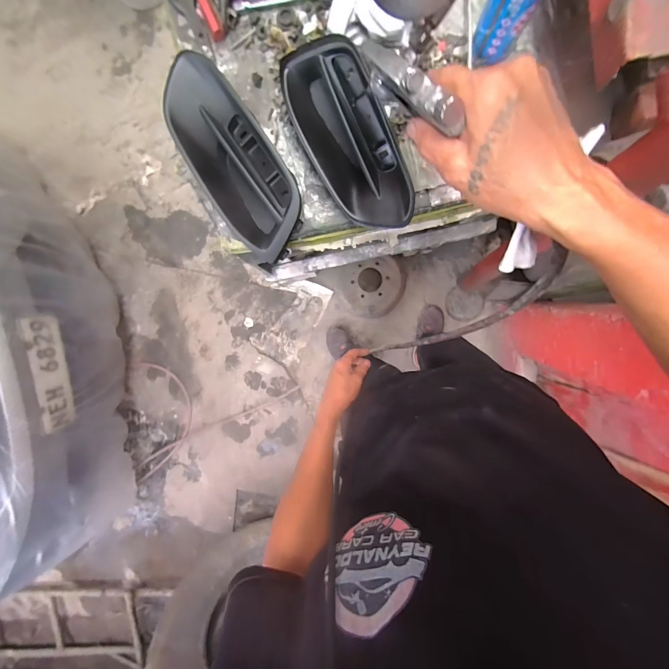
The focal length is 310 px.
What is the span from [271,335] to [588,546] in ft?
4.16

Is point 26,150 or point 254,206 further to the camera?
point 26,150

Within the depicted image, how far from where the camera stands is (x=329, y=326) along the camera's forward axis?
51.64 inches

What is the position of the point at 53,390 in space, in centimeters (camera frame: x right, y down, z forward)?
(-91.1, 18.1, 100.4)

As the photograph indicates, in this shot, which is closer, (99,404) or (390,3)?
(390,3)

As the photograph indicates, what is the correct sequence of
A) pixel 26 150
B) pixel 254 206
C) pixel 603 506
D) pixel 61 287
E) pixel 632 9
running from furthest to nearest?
pixel 26 150, pixel 61 287, pixel 254 206, pixel 632 9, pixel 603 506

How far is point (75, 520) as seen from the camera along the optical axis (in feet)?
3.73

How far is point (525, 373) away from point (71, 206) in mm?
1915

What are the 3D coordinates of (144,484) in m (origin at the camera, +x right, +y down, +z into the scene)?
(-0.911, 0.718, 1.486)

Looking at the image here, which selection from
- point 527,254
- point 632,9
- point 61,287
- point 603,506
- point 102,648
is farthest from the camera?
point 102,648

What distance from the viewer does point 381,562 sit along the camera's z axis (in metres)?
0.21

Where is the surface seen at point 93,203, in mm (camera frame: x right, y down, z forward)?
(-1012, -549, 1304)

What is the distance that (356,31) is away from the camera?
0.48 meters

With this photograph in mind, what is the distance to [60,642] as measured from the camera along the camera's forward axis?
1547 millimetres

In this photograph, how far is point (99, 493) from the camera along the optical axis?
121.8cm

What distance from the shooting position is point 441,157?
0.774 feet

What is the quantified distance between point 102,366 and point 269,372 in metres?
0.63

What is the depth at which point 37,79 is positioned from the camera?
1.24 m

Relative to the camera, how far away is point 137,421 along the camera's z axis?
1439mm

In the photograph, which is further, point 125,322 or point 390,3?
point 125,322

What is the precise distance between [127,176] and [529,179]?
1587mm

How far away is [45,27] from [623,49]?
1906mm

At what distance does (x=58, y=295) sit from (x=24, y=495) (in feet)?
2.08
